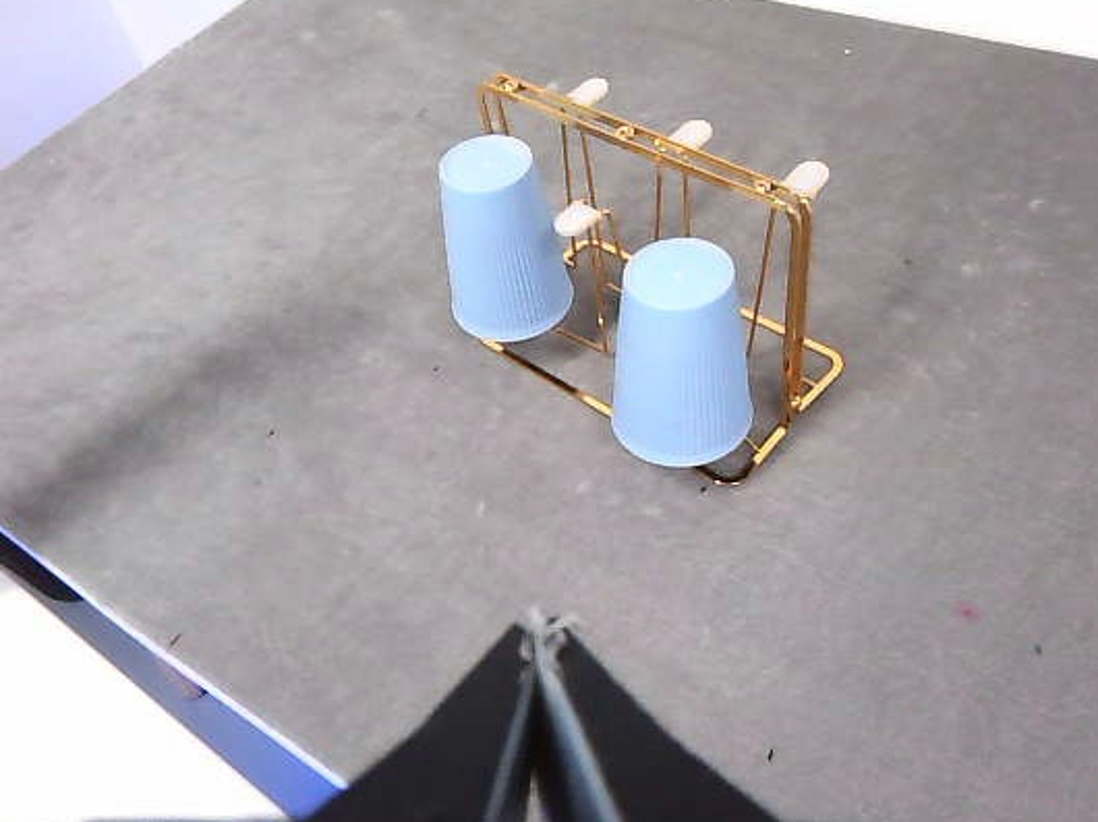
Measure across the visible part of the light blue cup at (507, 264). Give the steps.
Actual size ≈ 11.8 cm
Opposite edges: (494, 134), (516, 340)
Apparent size = √((516 − 494)² + (340 − 134)²) = 207 px
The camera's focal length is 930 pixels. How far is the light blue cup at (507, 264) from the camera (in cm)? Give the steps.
Distance from the camera = focal length × actual size / apparent size = 930 × 11.8 / 207 = 53.0 cm
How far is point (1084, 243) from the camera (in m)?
0.635
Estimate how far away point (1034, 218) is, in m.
0.655
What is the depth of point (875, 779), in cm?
45.3
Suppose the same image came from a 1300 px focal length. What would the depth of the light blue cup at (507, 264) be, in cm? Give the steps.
Distance from the camera = focal length × actual size / apparent size = 1300 × 11.8 / 207 = 74.1 cm
